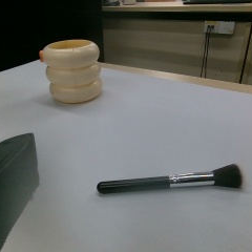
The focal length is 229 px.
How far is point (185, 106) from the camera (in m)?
0.395
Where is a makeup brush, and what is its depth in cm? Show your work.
Pixel: (169, 180)
Endpoints: (100, 181), (241, 176)
Size in pixels = √((241 - 100)² + (181 - 176)²) = 141 px
Actual size ≈ 14.4 cm
Depth = focal length · actual size / size in pixels = 229 · 14.4 / 141 = 23.4 cm
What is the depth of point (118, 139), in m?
0.321
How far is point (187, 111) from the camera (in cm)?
38.0
